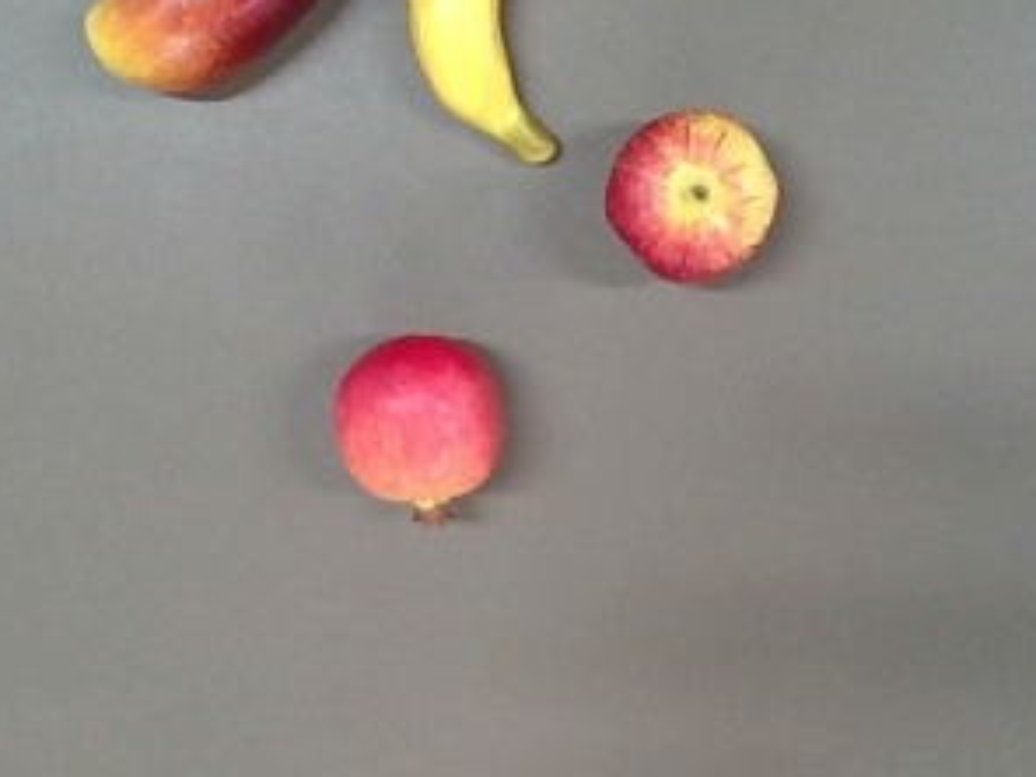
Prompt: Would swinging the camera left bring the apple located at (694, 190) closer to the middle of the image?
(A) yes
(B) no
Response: B

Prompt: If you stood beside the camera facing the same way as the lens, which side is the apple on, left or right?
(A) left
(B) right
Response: B

